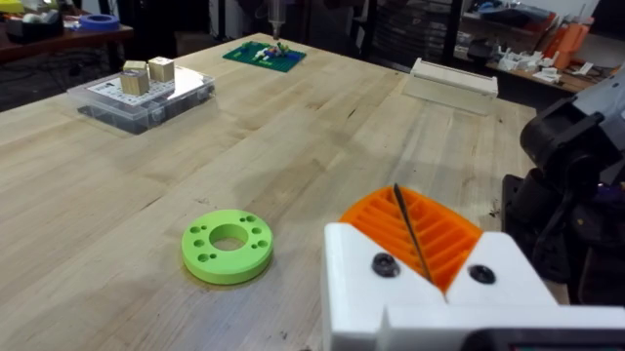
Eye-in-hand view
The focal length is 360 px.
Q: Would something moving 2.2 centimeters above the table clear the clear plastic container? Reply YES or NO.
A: NO
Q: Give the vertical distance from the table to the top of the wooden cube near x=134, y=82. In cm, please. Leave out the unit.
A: 6.5
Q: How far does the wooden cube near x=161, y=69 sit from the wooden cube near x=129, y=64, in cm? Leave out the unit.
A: 4.9
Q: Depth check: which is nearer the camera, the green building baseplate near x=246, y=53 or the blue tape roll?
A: green building baseplate
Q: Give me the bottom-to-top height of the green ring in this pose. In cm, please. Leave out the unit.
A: 2.1
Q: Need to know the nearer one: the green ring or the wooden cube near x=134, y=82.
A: green ring
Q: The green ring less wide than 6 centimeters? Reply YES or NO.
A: NO
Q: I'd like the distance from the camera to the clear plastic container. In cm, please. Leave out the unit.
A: 51.7
